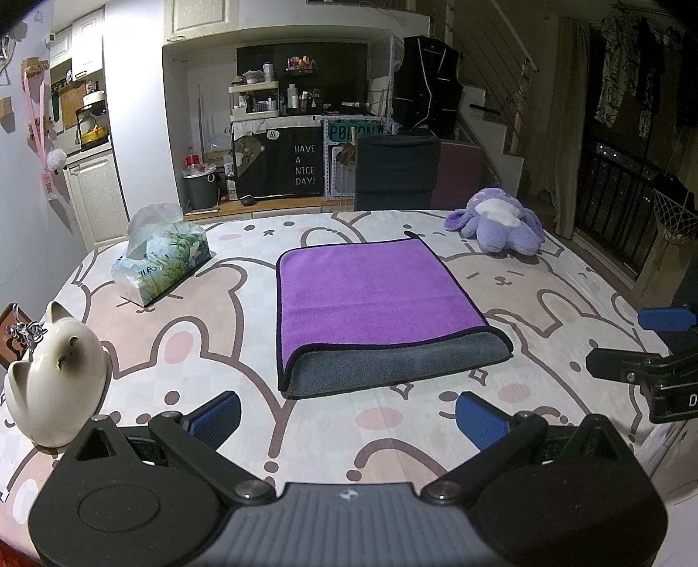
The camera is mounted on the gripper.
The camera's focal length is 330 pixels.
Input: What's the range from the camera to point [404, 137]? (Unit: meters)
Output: It's roughly 1.223 meters from the lens.
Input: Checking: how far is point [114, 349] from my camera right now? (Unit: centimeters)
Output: Depth: 38.8 centimeters.
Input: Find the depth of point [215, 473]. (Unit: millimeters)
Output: About 65 millimeters.
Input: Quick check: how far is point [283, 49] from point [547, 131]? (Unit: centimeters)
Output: Just about 247.5 centimeters.
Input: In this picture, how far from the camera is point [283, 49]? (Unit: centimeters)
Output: About 171.8 centimeters from the camera.
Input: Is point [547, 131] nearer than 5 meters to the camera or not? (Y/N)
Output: Y
